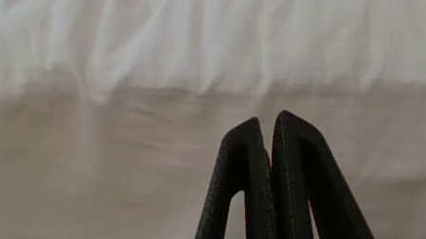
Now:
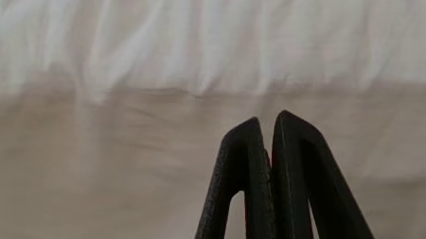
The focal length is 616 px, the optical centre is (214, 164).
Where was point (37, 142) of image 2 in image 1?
[39, 141]
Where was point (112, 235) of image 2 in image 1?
[113, 235]
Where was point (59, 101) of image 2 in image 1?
[61, 101]
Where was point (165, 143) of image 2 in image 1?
[166, 142]
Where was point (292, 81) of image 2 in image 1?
[294, 81]
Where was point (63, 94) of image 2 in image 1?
[66, 94]
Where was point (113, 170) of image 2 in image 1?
[114, 170]
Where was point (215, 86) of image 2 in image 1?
[216, 86]
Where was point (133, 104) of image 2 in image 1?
[135, 104]
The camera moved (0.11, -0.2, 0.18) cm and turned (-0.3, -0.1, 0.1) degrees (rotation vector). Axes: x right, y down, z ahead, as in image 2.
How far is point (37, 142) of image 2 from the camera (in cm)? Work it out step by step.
Match in image 1: (39, 141)
Lens distortion: small
With the camera's turn undone = (39, 141) rotated by (0.3, 0.1, -0.1) degrees = (40, 138)
Disparity in y = 138 - 142 = -4 px, too small to triangulate
Depth by eye ≈ 37.9 cm
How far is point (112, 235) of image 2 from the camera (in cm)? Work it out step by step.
Match in image 1: (113, 235)
Lens distortion: small
With the camera's turn undone = (113, 235) rotated by (0.3, 0.1, -0.1) degrees = (114, 232)
Disparity in y = 232 - 235 = -3 px, too small to triangulate
Depth by eye ≈ 41.8 cm
